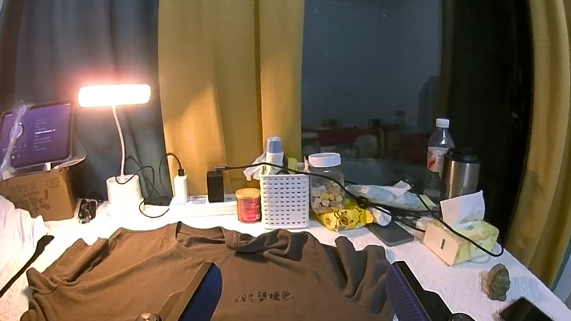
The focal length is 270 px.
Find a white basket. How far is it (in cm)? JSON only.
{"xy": [283, 192], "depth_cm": 52.7}
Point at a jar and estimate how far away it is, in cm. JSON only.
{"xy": [327, 196], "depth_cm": 54.4}
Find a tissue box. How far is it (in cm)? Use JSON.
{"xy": [453, 249], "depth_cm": 39.5}
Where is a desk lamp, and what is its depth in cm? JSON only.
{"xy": [124, 189], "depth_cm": 57.1}
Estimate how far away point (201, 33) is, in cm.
46.9
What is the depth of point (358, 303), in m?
0.325
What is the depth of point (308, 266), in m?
0.403
